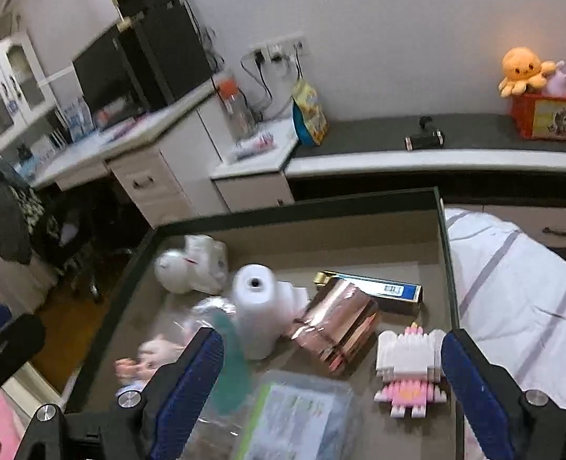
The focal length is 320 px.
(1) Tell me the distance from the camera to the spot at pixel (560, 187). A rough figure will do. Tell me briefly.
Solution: 0.69 metres or so.
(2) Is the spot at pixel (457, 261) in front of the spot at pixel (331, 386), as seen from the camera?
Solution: no
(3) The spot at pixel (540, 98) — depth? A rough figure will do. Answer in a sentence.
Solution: The depth is 0.68 metres.
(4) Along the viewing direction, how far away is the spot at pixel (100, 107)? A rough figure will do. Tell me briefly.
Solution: Roughly 1.42 metres.
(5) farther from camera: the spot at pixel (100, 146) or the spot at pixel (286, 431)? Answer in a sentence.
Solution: I'd go with the spot at pixel (100, 146).
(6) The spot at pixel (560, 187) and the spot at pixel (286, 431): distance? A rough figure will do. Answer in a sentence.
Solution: It comes to 1.00 metres.
